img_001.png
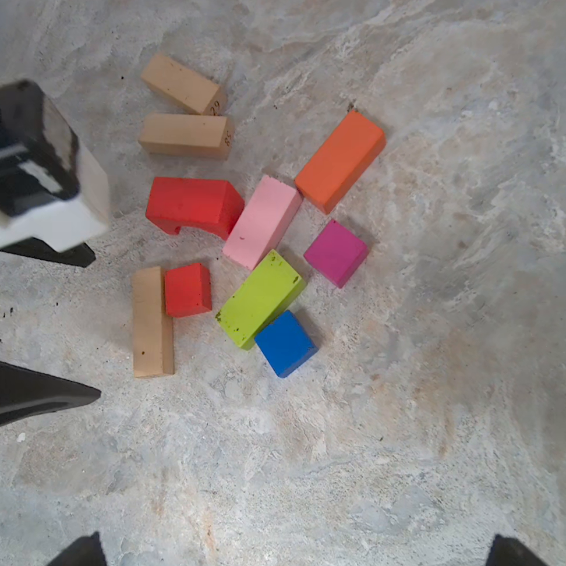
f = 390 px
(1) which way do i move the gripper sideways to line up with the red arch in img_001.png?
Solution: left
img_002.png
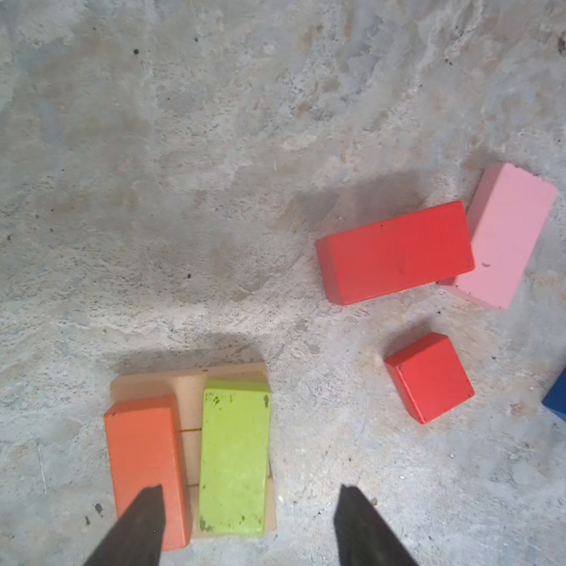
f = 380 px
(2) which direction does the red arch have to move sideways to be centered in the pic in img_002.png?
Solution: left
